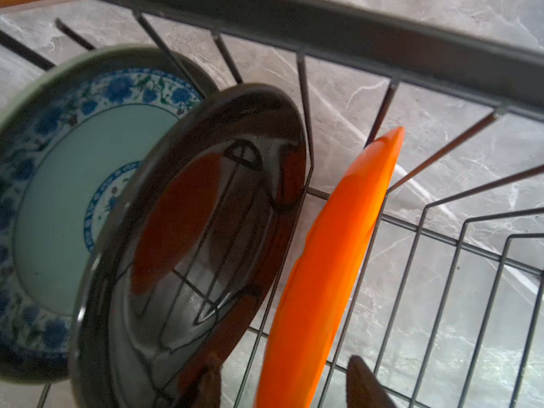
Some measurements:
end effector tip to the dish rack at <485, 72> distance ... 98mm.
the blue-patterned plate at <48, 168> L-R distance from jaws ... Left by 88mm.
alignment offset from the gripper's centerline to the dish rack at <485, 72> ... Right by 45mm; up by 87mm.
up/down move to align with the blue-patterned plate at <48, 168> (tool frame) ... Up by 55mm.
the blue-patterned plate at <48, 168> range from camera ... 105mm.
